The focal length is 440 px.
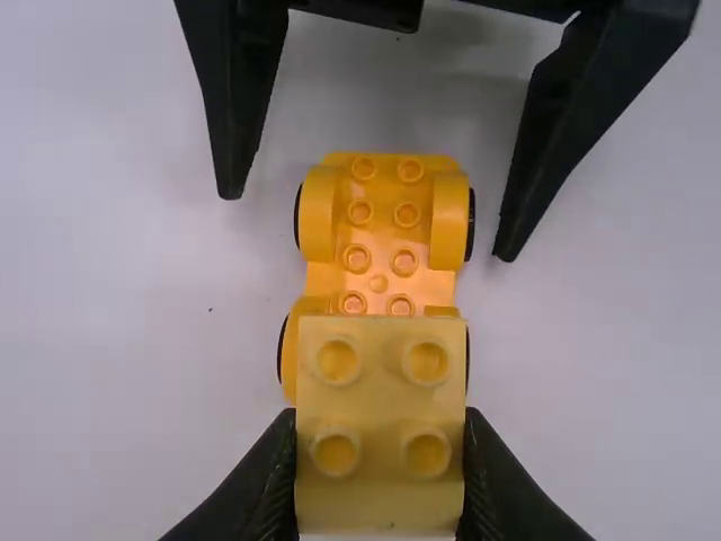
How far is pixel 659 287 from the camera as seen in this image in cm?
16.2

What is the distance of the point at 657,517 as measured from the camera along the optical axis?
0.15 metres

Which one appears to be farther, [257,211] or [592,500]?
[257,211]

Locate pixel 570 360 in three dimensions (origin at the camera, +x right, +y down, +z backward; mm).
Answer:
(73, 31, -160)

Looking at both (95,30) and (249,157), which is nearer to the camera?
(249,157)

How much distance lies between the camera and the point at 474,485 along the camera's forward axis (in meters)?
0.07

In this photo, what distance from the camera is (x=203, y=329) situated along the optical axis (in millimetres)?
173

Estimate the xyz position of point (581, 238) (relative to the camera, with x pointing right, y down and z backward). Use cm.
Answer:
(8.1, -1.4, -16.8)

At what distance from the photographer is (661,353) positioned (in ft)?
0.52

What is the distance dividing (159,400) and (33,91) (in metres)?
0.15

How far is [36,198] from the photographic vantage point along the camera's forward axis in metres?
0.19

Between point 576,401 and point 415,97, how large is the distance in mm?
135

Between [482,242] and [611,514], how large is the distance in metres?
0.10

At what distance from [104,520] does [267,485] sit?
5.59 inches

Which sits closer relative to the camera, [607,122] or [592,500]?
[607,122]

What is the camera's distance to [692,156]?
6.69 inches

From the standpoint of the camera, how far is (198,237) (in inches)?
7.09
